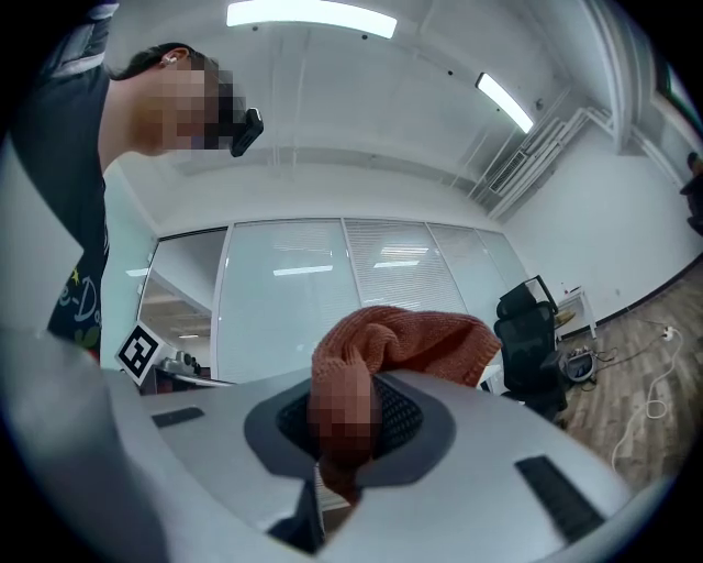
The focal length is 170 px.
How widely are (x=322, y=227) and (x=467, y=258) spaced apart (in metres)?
1.85

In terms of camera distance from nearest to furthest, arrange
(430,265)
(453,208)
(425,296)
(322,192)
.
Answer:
(425,296) < (430,265) < (322,192) < (453,208)

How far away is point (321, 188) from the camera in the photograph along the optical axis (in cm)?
188.3

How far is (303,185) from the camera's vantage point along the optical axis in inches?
72.83

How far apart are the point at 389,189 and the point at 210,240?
240.7 cm

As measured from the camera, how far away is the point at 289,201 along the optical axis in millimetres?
1672

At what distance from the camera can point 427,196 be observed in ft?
7.81

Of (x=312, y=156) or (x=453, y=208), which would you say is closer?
(x=312, y=156)

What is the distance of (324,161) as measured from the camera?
213.6 centimetres

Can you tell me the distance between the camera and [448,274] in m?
1.69

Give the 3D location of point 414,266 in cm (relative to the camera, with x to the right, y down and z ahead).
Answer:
(62.7, -12.7, 161.9)

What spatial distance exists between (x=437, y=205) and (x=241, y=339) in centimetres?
297.7

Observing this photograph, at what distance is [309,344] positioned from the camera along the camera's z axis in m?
1.09

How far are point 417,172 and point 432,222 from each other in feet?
4.16

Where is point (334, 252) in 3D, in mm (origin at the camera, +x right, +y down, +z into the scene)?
(-170, -245, 1488)

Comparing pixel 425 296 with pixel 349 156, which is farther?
pixel 349 156

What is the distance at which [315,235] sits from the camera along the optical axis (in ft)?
5.03

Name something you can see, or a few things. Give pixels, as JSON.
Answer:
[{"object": "cloth", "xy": [402, 343]}]
